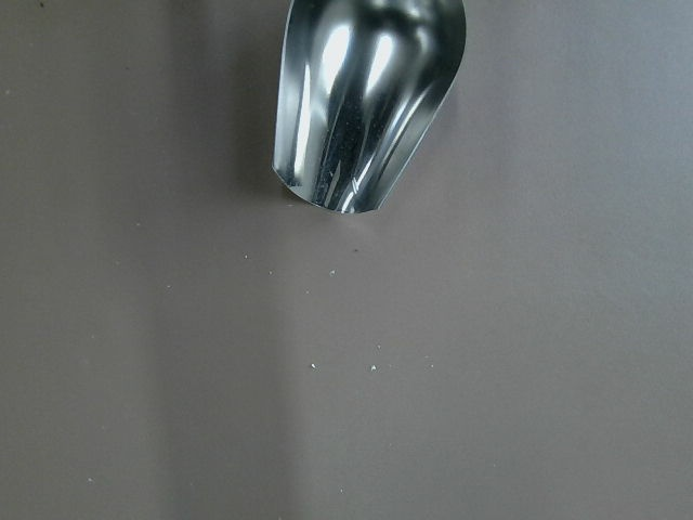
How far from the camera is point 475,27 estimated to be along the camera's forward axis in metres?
0.30

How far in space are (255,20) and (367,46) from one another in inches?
3.01

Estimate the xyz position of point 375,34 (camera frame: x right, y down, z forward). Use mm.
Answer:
(15, -125, 279)

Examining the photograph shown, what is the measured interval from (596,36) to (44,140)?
0.35 meters

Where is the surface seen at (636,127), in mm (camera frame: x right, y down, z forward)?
(175, -80, 304)

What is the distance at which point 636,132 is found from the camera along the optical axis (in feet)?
1.00

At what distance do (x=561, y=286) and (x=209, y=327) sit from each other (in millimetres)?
226

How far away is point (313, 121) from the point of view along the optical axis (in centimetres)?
28.8

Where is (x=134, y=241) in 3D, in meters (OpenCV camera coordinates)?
(-0.136, -0.011, 0.321)

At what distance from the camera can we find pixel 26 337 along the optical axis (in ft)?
1.08

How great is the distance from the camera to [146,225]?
0.32 m

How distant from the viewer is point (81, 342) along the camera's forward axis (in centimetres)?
32.8

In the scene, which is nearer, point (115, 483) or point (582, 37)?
point (582, 37)

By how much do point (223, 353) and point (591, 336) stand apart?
0.24 metres

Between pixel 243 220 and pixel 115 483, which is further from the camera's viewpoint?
pixel 115 483

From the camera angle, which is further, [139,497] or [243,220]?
[139,497]

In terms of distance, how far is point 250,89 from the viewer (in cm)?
30.9

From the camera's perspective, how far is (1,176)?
319mm

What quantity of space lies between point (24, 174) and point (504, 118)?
303 millimetres

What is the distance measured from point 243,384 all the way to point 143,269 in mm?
98

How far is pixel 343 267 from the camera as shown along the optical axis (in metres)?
0.32
